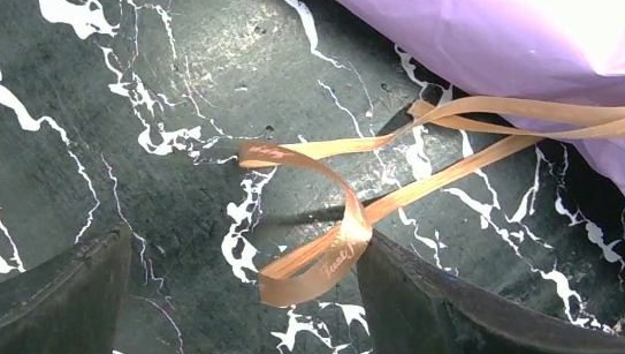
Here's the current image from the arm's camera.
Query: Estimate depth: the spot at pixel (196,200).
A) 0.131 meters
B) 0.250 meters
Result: B
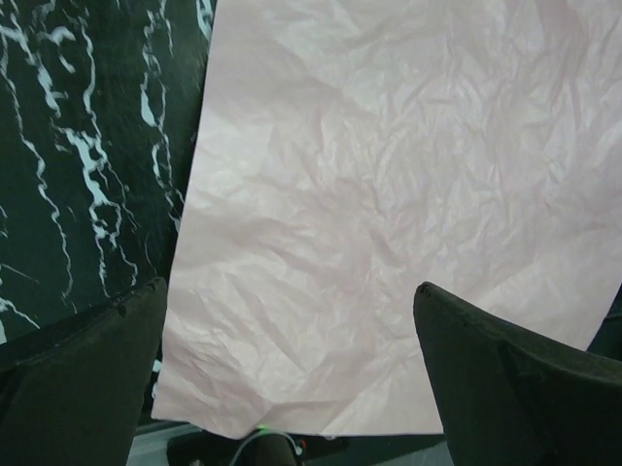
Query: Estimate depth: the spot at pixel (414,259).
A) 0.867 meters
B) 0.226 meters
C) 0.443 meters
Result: C
